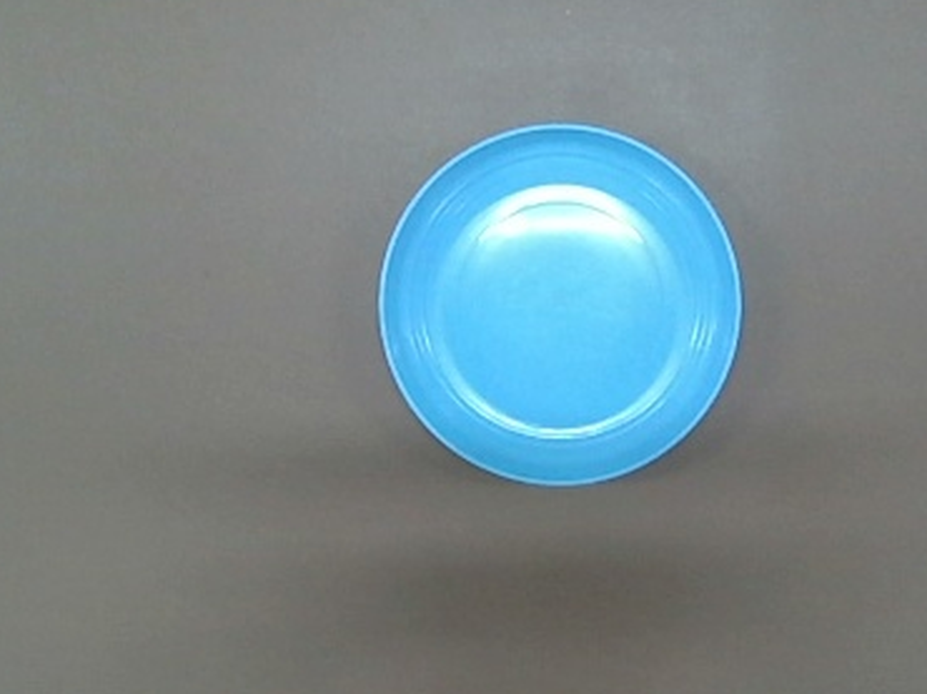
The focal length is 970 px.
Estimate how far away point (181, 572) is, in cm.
57.5
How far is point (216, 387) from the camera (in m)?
0.56
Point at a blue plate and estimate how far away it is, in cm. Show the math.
Pixel: (562, 299)
Opposite edges: (382, 305), (740, 305)
Span in the image = 740 − 382 = 358 px
Actual span ≈ 19.5 cm
Depth = focal length × actual span ÷ span in the image = 970 × 19.5 ÷ 358 = 52.8 cm
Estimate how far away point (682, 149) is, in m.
0.54
